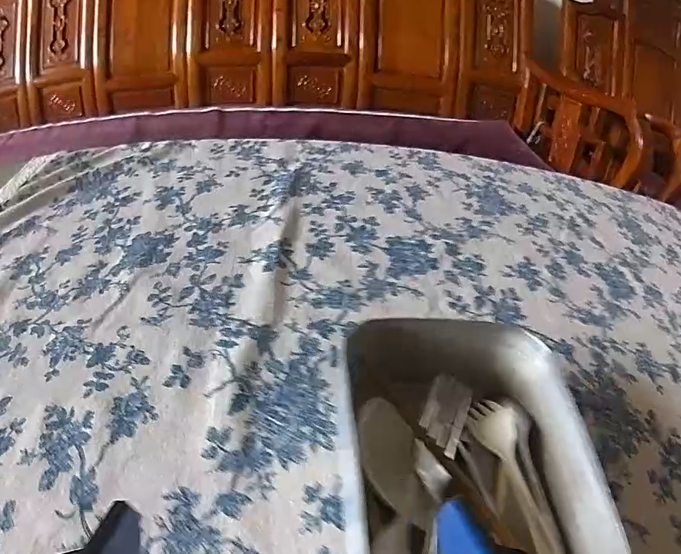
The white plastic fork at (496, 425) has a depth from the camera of 242 millimeters.
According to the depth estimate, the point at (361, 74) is 1182 millimeters from the camera.
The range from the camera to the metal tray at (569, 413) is 220 millimeters.
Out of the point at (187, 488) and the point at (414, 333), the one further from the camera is the point at (414, 333).
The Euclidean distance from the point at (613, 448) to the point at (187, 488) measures 270 millimeters.
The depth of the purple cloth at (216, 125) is 1015 millimeters.
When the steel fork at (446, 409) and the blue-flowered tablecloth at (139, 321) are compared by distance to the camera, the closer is the steel fork.
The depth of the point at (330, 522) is 210 millimeters.
